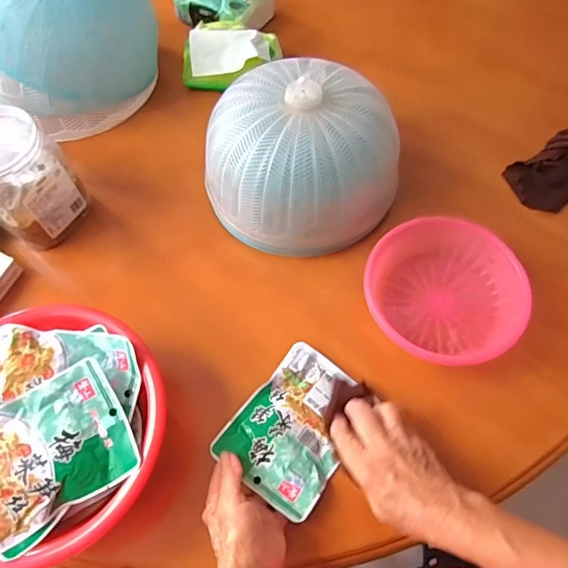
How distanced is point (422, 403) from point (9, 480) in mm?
396

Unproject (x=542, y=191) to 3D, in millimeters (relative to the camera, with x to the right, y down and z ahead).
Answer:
(329, -118, 610)

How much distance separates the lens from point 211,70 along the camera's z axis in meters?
0.673

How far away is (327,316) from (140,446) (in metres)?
0.241

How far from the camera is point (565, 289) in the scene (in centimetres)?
56.6

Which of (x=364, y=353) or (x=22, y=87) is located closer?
(x=364, y=353)

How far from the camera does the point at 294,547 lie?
0.455 metres

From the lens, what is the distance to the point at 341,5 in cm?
81.3

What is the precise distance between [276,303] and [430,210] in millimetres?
233

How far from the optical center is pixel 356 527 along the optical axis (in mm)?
453

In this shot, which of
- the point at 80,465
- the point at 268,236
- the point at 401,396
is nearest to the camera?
the point at 80,465

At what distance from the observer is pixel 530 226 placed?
1.962ft

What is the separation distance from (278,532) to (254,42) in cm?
60.7

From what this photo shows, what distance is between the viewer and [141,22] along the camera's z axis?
67.2 cm

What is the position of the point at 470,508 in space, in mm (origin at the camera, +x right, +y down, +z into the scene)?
(143, 172, 366)

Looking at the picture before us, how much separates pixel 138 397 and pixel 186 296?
15.5 centimetres

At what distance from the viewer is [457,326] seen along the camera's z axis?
53.6cm

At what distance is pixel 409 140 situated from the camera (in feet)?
2.243

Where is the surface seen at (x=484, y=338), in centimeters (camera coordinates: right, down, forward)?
(22.1, 6.0, 52.7)

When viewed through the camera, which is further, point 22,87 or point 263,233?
point 22,87

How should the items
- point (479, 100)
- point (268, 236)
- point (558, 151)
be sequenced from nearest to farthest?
point (268, 236), point (558, 151), point (479, 100)

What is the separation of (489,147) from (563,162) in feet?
0.307

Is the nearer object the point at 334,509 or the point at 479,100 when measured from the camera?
the point at 334,509
